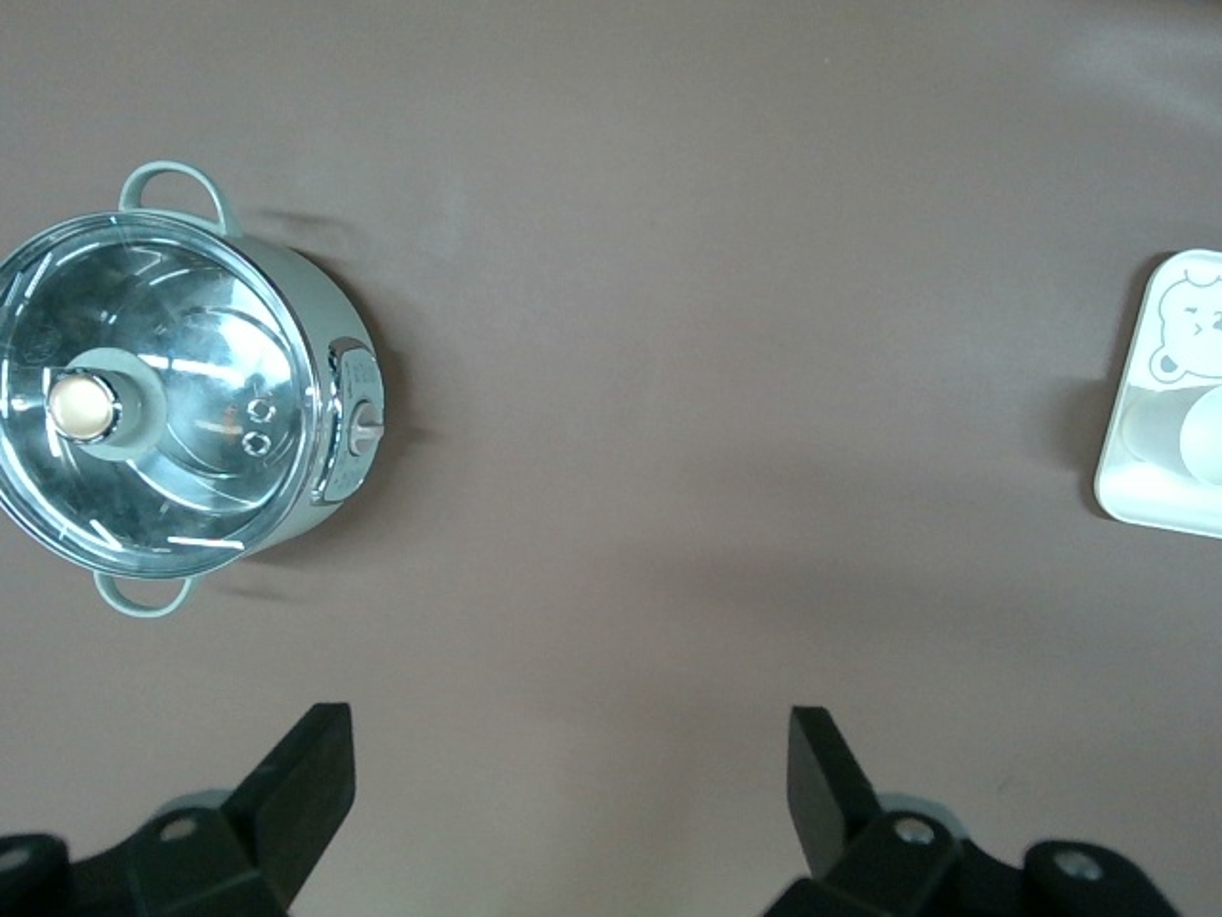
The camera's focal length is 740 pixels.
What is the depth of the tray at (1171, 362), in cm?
59.6
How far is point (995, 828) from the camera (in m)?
0.657
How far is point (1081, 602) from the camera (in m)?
0.626
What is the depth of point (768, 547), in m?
0.625
